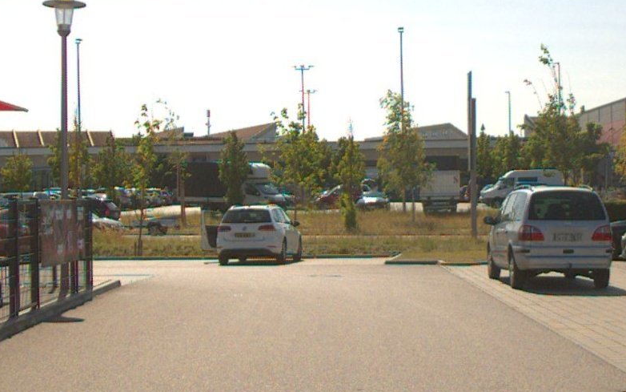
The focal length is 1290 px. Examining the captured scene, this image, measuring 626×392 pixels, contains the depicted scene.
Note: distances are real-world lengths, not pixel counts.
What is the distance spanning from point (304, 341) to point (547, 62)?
29.4 metres

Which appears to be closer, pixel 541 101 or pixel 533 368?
pixel 533 368

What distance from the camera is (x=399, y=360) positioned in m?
12.1

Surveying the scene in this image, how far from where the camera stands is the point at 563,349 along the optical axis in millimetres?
13343

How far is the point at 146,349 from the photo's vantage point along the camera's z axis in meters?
12.6

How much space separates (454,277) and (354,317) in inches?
365

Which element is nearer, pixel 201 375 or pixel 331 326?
pixel 201 375

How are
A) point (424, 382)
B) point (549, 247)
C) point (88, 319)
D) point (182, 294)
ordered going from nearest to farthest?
1. point (424, 382)
2. point (88, 319)
3. point (182, 294)
4. point (549, 247)

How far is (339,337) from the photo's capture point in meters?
14.1

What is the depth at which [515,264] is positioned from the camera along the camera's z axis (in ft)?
75.8

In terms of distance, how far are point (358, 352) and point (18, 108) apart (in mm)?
8254

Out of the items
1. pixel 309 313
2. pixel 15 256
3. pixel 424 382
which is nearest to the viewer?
pixel 424 382

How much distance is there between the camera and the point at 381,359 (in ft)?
39.9

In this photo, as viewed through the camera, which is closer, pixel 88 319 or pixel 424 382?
pixel 424 382

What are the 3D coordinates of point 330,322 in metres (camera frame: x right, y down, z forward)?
(0.21, 1.46, 15.71)

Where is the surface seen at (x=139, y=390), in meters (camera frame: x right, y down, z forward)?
(-1.33, 1.42, 9.93)

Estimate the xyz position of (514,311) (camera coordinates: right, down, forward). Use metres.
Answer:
(2.81, 1.53, 18.00)

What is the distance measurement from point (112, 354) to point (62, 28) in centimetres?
816

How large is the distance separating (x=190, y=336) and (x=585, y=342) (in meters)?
4.29

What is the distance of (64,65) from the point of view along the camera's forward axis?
19030 mm

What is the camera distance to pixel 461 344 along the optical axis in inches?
536

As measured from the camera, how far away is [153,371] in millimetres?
10994

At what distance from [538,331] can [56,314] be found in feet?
19.1
